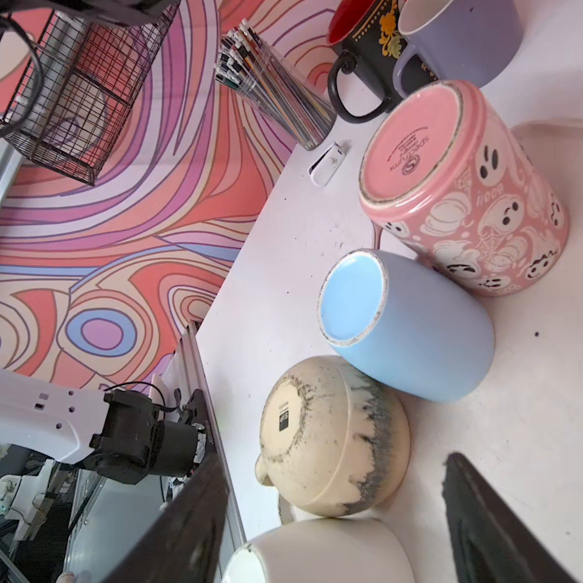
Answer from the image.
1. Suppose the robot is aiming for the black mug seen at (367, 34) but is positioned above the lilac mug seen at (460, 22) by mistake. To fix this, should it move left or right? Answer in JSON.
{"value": "left"}
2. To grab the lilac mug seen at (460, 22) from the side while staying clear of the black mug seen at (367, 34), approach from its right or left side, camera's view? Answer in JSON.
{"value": "right"}
